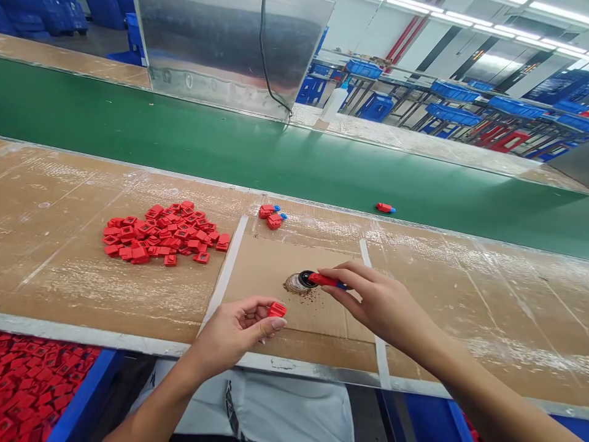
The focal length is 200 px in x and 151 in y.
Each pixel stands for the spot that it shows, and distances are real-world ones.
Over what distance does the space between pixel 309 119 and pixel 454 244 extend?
928 mm

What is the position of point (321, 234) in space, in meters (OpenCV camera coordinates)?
(0.056, 0.041, 0.455)

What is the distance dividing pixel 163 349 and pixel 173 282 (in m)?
0.107

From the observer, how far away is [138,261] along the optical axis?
0.261 meters

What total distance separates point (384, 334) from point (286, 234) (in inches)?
9.87

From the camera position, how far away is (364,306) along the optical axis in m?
0.243

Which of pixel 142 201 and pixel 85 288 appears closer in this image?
pixel 85 288

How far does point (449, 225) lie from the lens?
30.70 inches

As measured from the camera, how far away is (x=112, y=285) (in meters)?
0.232

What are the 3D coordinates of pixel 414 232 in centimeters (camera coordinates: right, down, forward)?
(29.7, 4.2, 58.9)

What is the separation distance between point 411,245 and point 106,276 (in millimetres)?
627

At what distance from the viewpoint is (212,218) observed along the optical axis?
0.377 m

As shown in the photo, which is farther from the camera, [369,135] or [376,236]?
[369,135]

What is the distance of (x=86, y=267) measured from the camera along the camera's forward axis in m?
0.232

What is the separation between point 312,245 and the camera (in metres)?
0.420

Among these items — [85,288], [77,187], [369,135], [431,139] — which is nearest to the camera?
[85,288]

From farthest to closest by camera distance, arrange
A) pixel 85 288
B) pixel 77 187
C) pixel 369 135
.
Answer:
pixel 369 135 → pixel 77 187 → pixel 85 288

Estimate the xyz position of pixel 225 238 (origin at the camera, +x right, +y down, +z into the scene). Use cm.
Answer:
(-12.5, 4.2, 34.0)

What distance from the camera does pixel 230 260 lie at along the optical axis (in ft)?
1.068

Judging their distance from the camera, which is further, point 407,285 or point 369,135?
point 369,135

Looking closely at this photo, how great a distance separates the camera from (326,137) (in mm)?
976

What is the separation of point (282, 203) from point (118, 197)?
0.359 m

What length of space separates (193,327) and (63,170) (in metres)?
0.500
